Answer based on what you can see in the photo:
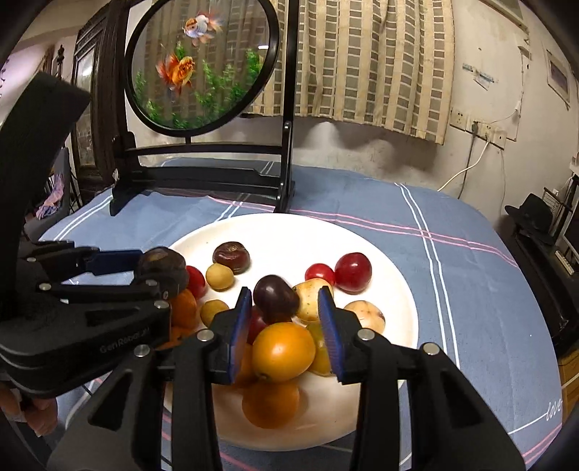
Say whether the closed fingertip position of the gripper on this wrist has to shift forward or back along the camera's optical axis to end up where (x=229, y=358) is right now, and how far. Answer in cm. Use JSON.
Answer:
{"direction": "back", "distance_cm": 6.0}

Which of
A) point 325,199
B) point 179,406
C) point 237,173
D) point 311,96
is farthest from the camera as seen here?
point 311,96

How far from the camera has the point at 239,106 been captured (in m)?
0.277

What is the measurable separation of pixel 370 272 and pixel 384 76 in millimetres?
788

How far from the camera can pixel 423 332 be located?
0.559 ft

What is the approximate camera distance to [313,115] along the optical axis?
31.58 inches

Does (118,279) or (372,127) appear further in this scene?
(372,127)

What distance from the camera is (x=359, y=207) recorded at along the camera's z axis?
1.146 ft

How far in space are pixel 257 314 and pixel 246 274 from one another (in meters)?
0.099

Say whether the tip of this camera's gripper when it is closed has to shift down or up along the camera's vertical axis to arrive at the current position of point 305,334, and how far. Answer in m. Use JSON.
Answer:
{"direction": "down", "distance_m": 0.021}

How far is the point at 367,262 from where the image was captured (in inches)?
8.15

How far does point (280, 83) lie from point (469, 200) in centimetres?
95.4

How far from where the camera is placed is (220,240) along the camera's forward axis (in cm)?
25.8

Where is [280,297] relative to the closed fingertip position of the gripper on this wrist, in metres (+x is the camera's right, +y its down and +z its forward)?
(-0.005, 0.001, 0.006)

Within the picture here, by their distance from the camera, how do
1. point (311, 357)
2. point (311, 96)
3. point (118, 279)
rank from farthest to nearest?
point (311, 96) > point (118, 279) > point (311, 357)

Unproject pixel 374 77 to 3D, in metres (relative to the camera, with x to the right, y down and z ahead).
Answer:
(0.325, -0.591, 0.625)

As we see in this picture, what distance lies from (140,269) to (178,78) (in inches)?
12.18

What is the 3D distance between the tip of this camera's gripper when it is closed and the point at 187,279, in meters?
0.080

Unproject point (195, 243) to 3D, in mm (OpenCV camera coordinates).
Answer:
(-105, 8, 242)

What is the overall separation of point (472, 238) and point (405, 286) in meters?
0.225

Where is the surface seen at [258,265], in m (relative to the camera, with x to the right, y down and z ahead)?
(-0.031, 0.032, 0.246)

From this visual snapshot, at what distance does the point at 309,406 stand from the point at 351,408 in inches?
1.20

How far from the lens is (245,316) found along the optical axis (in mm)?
100

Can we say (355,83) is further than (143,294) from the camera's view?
Yes

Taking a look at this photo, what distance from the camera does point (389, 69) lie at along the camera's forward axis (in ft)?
1.856

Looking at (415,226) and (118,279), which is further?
(415,226)

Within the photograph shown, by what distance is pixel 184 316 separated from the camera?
155 mm
